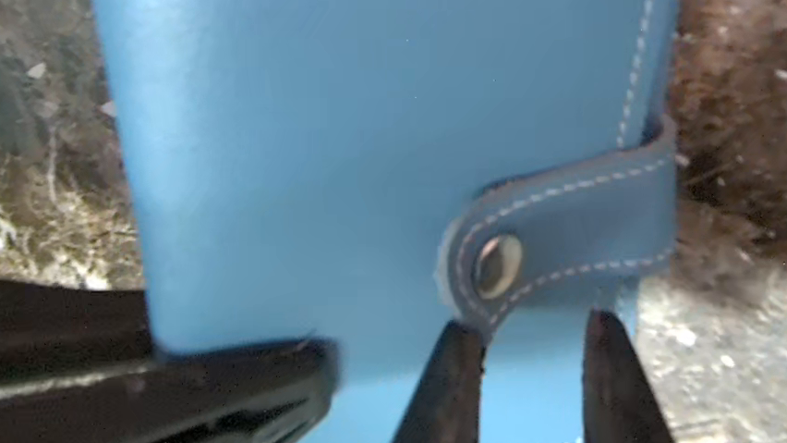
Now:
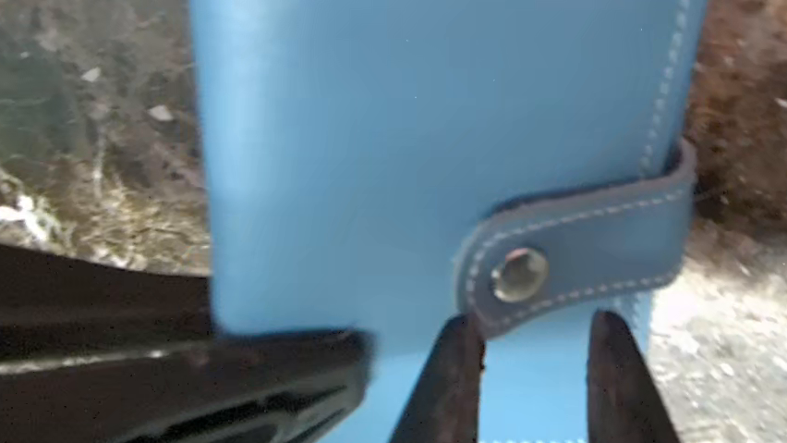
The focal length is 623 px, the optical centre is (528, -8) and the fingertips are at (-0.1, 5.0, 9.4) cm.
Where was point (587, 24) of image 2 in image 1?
out of view
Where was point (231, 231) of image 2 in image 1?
[163, 241]
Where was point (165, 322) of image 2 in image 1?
[96, 344]
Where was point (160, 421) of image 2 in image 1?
out of view
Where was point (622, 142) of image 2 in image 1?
[595, 121]
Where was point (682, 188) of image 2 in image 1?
[662, 158]
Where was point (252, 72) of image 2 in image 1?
[171, 65]
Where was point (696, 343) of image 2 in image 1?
[693, 335]
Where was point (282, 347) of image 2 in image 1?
[230, 364]
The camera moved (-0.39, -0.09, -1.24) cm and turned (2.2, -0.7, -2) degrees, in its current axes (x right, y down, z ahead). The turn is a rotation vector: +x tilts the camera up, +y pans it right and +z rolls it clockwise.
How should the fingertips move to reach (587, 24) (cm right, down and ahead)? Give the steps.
In image 1: out of view, so can't triangulate
Estimated depth ≈ 9.0 cm
Right of the camera = (x - centre x) × depth / focal length = (587 - 528) × 9.0 / 623 = 0.9 cm
Down from the camera = (y - centre y) × depth / focal length = (24 - (-8)) × 9.0 / 623 = 0.5 cm
From the fingertips = (right, down, depth) - fingertips = (0.9, 0.5, 9.0) - (-0.1, 5.0, 9.4) = (1.0, -4.5, -0.4) cm
Between the fingers? no
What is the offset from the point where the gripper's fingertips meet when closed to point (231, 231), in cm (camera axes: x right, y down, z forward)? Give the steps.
In image 1: (163, 241)
Lens distortion: small
Without the rotation = (163, 241) rotated by (-2.2, 0.7, 2) degrees = (159, 254)
Shift in x = 159 - 231 = -72 px
Pixels from centre = 159 - 528 = -369 px
Depth = (focal length × move right - pixels from centre × move ahead) / shift = (623 × (-0.39) - (-369) × (-1.24)) / (-72) = (-242.97 - 457.56) / (-72) = -700.53 / (-72) = 9.7 cm
Right of the camera ≈ -4.7 cm
Down from the camera ≈ 3.5 cm
From the fingertips = (right, down, depth) - fingertips = (-4.7, 3.5, 9.7) - (-0.1, 5.0, 9.4) = (-4.6, -1.5, 0.3) cm
Between the fingers? maybe
